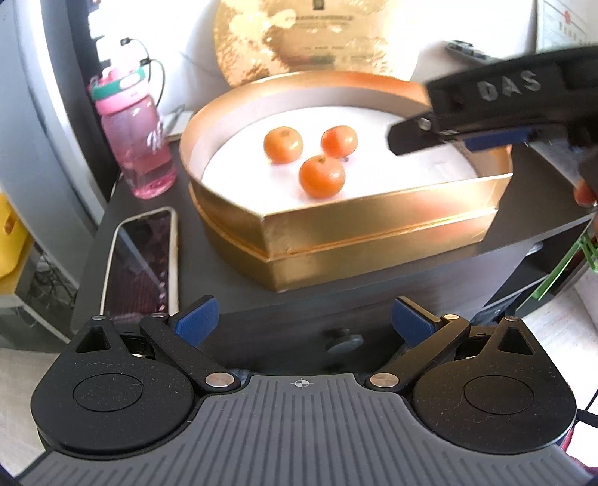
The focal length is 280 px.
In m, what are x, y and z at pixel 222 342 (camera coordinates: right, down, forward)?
(-0.082, 0.106, 0.255)

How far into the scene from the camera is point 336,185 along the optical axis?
0.860 feet

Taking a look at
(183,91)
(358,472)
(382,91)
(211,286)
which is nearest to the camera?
(358,472)

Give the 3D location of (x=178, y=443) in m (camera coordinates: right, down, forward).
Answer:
(-0.024, 0.039, 0.038)

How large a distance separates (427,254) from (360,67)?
332mm

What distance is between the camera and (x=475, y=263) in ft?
0.834

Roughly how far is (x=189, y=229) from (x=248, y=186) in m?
0.080

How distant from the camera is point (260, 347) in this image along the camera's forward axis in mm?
279

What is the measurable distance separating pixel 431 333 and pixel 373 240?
11.3 cm

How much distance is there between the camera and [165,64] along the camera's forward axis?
0.431 metres

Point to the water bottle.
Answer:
[138,150]

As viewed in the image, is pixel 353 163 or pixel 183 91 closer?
pixel 353 163

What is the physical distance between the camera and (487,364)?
0.193 ft

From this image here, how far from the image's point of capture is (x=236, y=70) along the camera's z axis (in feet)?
1.319

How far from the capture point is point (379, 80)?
1.234 feet

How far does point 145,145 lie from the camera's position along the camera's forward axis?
11.02 inches

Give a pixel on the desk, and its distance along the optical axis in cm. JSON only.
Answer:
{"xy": [336, 299], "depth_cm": 23.5}

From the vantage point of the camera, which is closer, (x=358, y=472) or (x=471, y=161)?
(x=358, y=472)

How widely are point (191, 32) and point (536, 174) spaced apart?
2.227ft
